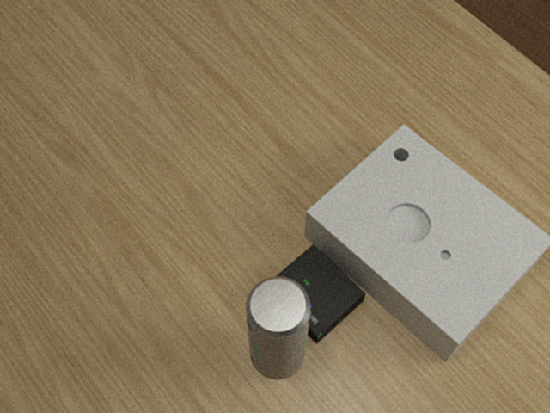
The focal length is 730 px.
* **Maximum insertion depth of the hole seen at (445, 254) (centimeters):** 0.7
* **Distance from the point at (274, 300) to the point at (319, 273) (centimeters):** 14.0
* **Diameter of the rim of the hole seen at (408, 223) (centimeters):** 4.4
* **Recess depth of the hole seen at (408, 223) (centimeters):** 0.7
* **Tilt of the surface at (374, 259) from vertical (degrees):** 90
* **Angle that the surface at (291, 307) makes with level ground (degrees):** 0
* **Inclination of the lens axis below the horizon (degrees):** 62
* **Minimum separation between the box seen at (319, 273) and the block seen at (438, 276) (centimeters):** 0.7
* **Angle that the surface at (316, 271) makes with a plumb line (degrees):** 90
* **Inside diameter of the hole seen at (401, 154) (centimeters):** 1.6
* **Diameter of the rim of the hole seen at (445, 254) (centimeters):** 1.0
